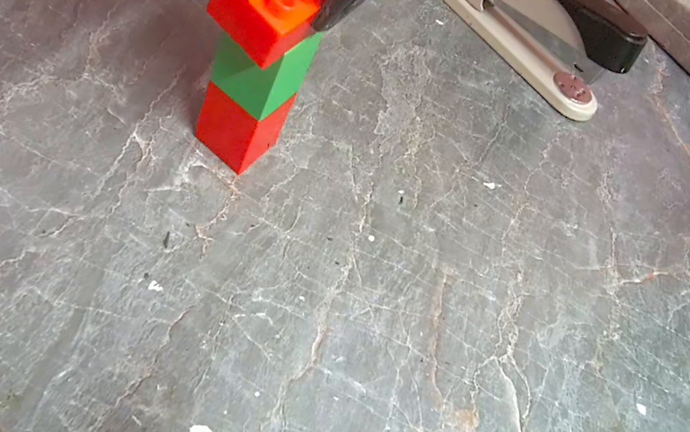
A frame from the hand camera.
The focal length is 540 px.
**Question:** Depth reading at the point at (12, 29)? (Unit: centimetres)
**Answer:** 25.6 cm or so.

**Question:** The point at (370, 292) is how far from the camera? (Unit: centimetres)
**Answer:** 26.6 cm or so.

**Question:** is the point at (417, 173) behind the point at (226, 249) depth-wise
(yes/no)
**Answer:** Yes.

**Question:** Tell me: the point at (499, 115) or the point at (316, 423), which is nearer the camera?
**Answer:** Closer: the point at (316, 423)

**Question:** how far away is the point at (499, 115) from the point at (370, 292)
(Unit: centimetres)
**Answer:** roughly 17.5 cm

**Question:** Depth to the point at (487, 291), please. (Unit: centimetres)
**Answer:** The depth is 29.7 cm.

